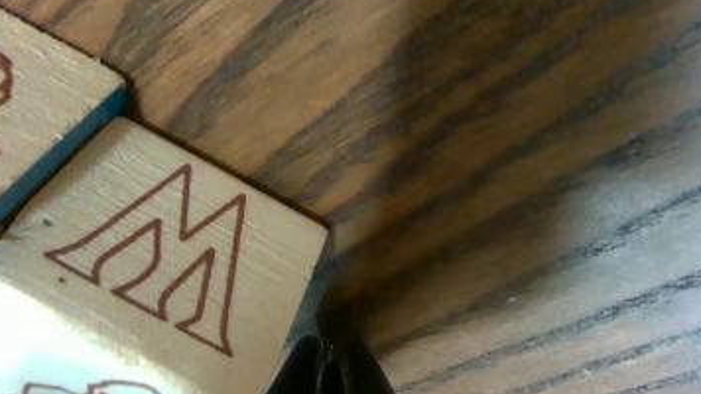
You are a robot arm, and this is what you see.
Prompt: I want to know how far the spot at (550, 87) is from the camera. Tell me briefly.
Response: Around 65 mm.

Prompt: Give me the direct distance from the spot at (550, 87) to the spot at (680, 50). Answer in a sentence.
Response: I'd say 12 mm.

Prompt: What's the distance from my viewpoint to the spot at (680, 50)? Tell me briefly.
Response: Around 60 mm.

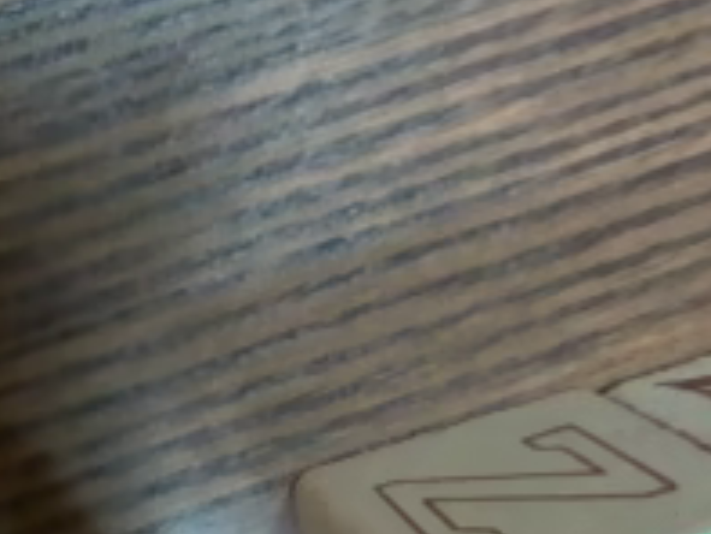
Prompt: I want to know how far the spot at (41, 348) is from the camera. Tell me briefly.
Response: Around 97 mm.

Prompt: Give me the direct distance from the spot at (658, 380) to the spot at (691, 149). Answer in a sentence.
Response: I'd say 21 mm.

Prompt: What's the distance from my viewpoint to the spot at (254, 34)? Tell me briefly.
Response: Around 99 mm.

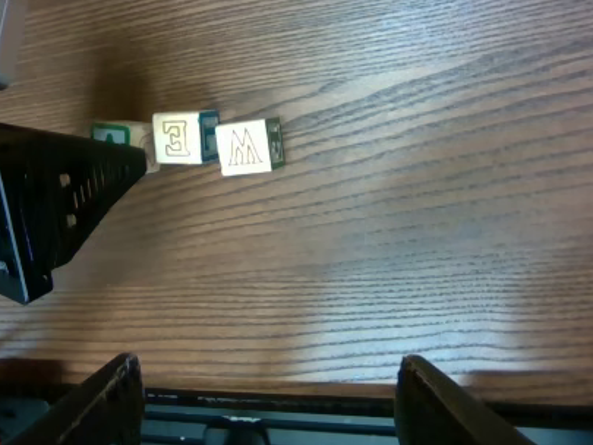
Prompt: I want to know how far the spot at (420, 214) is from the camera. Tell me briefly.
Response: Around 282 mm.

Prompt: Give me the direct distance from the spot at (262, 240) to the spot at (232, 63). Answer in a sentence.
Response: I'd say 113 mm.

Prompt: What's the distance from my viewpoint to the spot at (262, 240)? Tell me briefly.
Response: Around 312 mm.

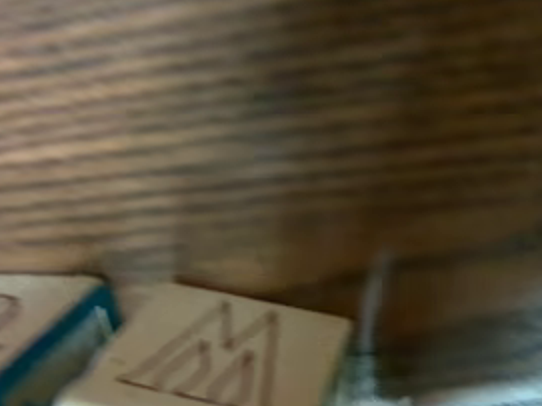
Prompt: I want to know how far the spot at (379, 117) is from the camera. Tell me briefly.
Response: Around 84 mm.

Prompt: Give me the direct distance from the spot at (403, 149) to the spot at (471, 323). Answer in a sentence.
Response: I'd say 28 mm.

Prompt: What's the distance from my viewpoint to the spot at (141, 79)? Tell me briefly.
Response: Around 94 mm.

